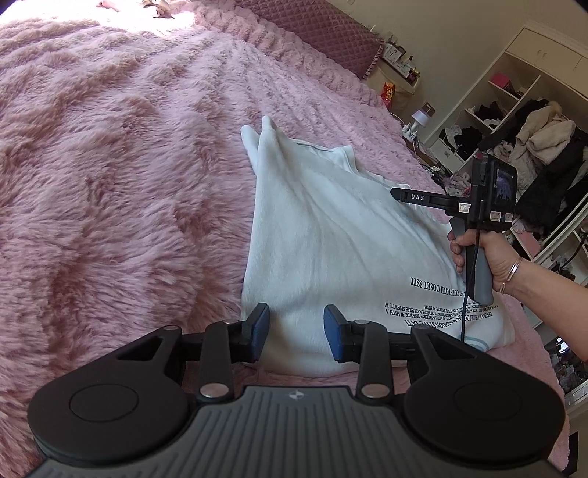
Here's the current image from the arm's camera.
Question: Kindly provide the distance between the fluffy pink blanket at (x=110, y=184) and the white shirt at (x=331, y=235).
Answer: 0.167 m

Question: What's the as-the-crow-flies distance from the spot at (x=248, y=247) to the spot at (x=494, y=202)?
Answer: 0.294 m

Question: Guess how far the fluffy pink blanket at (x=110, y=184) is from the lens.
Answer: 0.135 m

